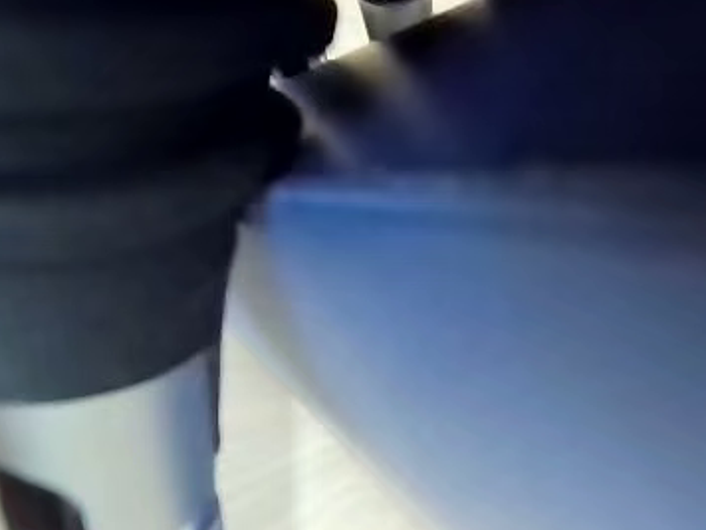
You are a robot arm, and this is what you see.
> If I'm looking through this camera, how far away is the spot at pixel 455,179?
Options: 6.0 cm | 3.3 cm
6.0 cm
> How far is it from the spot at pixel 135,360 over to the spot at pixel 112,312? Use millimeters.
9 mm
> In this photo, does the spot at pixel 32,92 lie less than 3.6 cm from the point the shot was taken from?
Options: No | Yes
No
